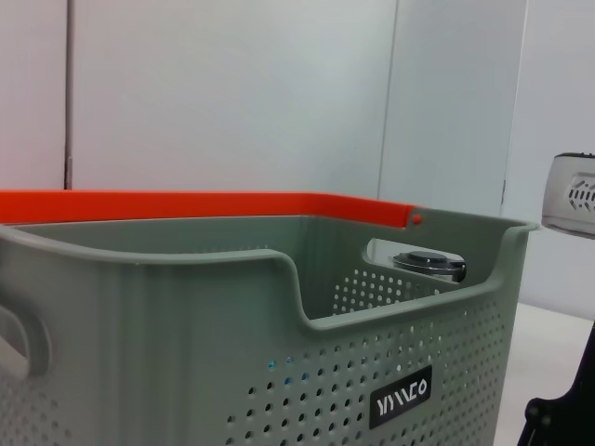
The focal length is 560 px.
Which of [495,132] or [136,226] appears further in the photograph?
[495,132]

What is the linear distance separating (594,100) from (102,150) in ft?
2.531

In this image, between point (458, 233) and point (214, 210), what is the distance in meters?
0.219

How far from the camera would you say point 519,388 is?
0.620m

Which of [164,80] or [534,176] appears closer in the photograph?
[164,80]

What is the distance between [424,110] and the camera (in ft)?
2.596

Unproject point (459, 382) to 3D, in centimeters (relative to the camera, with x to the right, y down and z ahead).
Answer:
(10.9, 10.1, 37.2)

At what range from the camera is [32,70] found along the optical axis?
42.7cm

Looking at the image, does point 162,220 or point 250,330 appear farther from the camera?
point 162,220

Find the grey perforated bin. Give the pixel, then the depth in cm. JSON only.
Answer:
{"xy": [186, 315], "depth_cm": 22.1}

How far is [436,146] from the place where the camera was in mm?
827

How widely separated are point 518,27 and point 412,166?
0.362m

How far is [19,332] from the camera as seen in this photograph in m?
0.253

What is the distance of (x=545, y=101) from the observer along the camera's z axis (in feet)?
3.122

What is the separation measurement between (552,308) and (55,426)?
2.920 ft

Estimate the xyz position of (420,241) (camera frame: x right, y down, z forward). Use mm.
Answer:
(119, 13, 522)

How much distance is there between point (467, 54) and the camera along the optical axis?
2.785 ft

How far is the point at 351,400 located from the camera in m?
0.294
